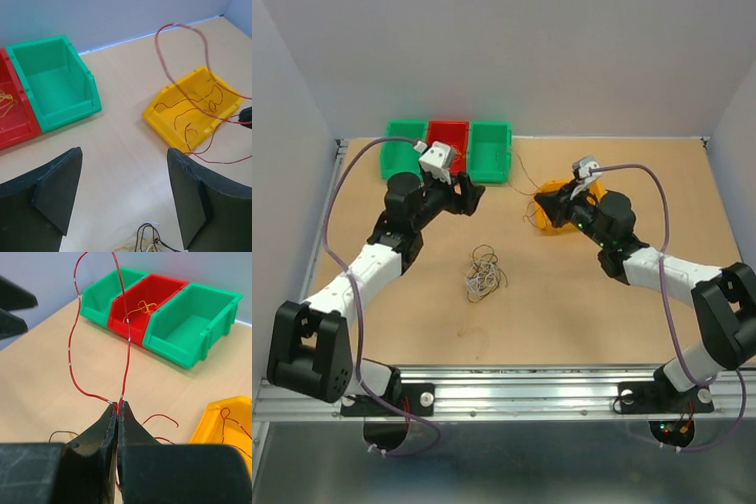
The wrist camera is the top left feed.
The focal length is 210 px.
**Tell me how far into the scene the yellow bin near 194,113 sits, measured from the camera.
[A] 67 centimetres
[B] 47 centimetres**
B

**Distance, the yellow bin near 194,113 to the spot at 104,22?
[A] 19 centimetres
[B] 31 centimetres**
B

**Does the spot at 48,199 lie beyond 4 centimetres of the camera?
[A] Yes
[B] No**
A

**Give me the direct distance from the spot at 129,189 to the spot at 179,190.
[A] 27 centimetres
[B] 18 centimetres**
A

**How much distance separates the camera from the spot at 104,22?
[A] 29 centimetres
[B] 51 centimetres**
B

**From where this photo was taken, how far away is the spot at 199,195?
[A] 16 centimetres
[B] 61 centimetres
[C] 8 centimetres
[D] 31 centimetres**
C

**Which is at less depth: the spot at 202,234 or the spot at 179,190?
[A] the spot at 202,234
[B] the spot at 179,190**
A

**How much distance lies between the spot at 48,199 and the spot at 142,46, point to point?
[A] 109 centimetres
[B] 29 centimetres
[C] 212 centimetres
[D] 56 centimetres**
D

